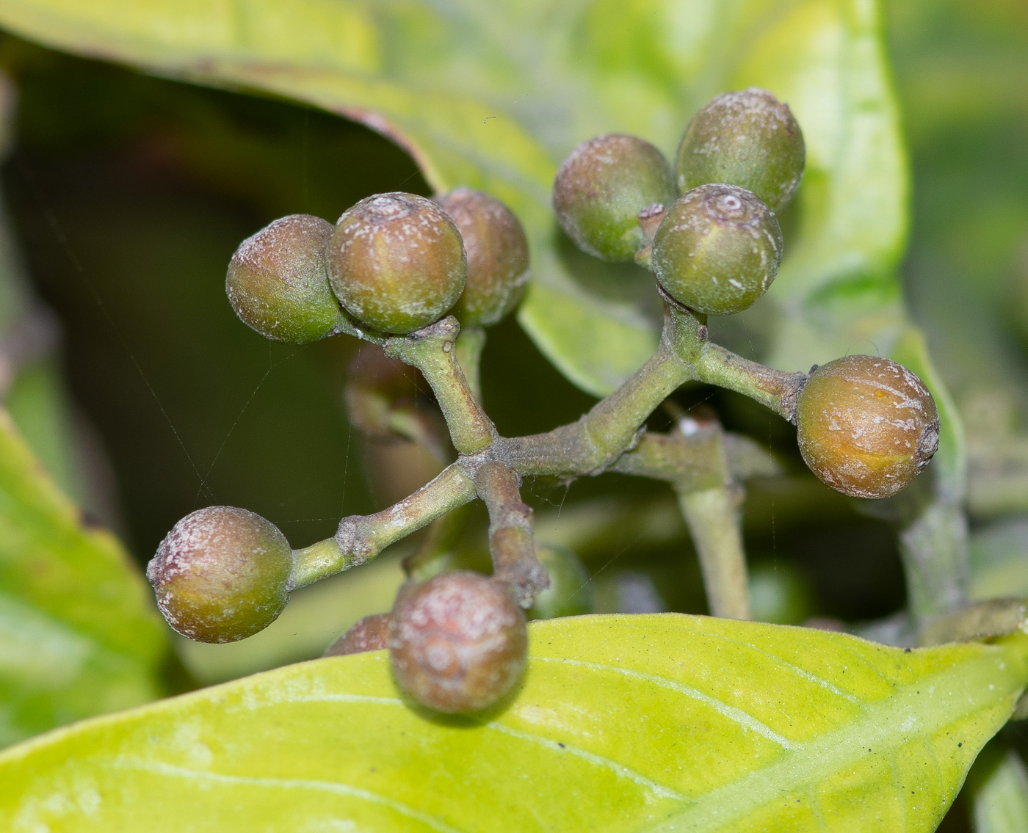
Question: At what distance from the camera does the round unripe fruit at (866, 426) appear?
Answer: 7.0 cm

Question: What's the as-the-crow-flies distance from the fruit stalk at (702, 506) to the round unripe fruit at (866, 426)?
Answer: 1.8 cm

Question: At what distance from the camera does the fruit stalk at (702, 506) appear?
Answer: 8.7 cm

Question: distance camera the green berry at (221, 575)
Answer: 7.1 cm

